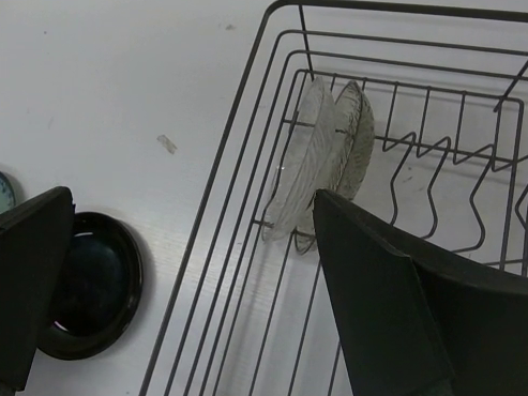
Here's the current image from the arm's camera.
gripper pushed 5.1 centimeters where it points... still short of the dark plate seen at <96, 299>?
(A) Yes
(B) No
A
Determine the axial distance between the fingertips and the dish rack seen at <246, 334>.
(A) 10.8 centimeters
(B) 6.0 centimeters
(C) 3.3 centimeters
C
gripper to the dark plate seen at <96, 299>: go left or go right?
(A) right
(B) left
B
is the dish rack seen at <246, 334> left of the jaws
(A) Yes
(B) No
B
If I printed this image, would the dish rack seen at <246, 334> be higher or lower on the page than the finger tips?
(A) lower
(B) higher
A
